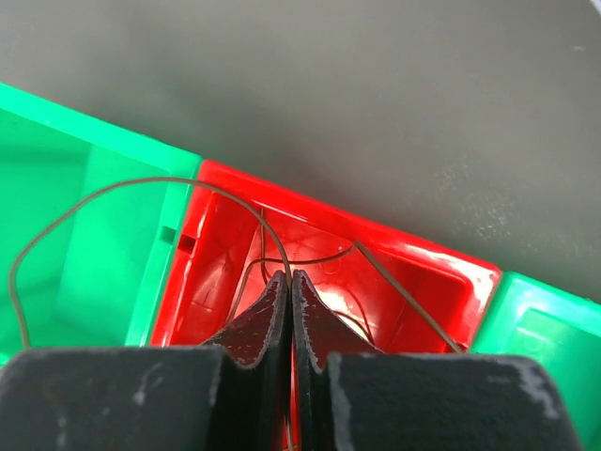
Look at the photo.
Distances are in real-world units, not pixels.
As the crow flies, point (338,111) to point (365,37) is 4.2 cm.
The scene depth at point (84,101) is 23.7 cm.
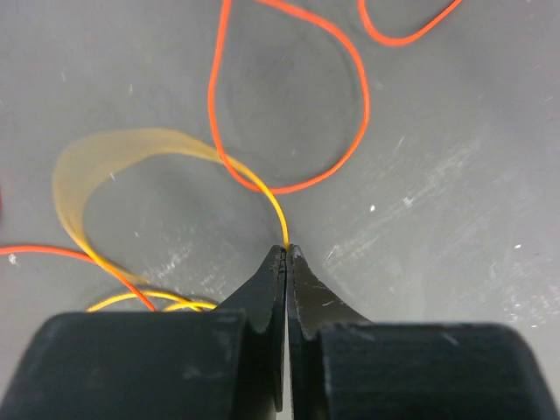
As the crow flies, point (109,243) to point (157,80) is 7.7 cm.
The scene depth at point (157,80) is 14.5 cm.
